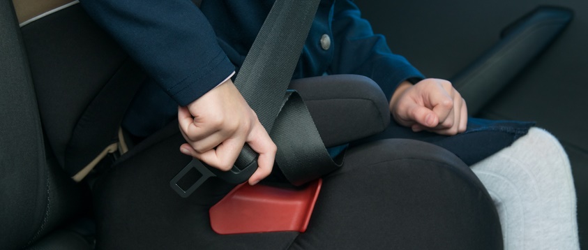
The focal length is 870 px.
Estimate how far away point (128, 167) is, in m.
0.98
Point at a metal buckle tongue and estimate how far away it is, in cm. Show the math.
Position in the image: (209, 173)
Edge pixels: (169, 182), (257, 168)
Span in pixels = √((257 - 169)² + (182 - 168)²) = 89 px
Actual span ≈ 9.0 cm
Depth = focal length · actual span / span in pixels = 870 · 9.0 / 89 = 88.0 cm
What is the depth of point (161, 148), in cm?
96.1
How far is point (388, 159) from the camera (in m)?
0.96
